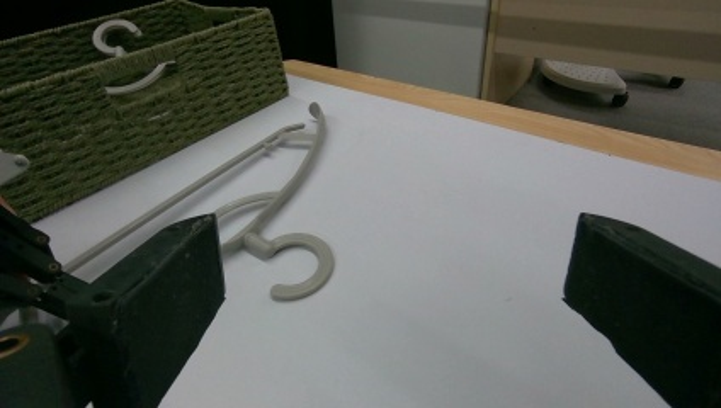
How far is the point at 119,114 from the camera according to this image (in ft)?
1.294

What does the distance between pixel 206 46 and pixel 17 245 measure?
0.296 metres

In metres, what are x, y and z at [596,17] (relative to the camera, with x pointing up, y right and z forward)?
(0.584, 0.742, 1.152)

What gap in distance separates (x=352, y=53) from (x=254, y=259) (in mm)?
1633

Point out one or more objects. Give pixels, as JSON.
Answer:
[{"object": "hanger", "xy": [257, 243]}]

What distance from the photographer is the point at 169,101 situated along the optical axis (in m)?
0.429

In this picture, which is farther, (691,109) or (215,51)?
(691,109)

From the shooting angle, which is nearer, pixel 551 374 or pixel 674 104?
pixel 551 374

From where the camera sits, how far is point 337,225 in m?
0.329

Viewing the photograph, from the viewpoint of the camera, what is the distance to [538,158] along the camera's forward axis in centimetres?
37.6

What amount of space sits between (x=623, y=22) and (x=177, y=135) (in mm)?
1307

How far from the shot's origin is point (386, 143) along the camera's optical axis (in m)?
0.427

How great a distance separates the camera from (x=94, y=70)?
1.199ft

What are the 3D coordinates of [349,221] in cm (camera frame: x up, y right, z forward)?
(-1.6, -0.9, 33.0)

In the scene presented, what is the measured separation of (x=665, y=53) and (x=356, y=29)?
1.144 m

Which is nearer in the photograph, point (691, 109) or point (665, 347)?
point (665, 347)

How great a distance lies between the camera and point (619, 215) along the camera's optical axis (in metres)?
0.306

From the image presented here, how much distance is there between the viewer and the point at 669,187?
1.065 ft
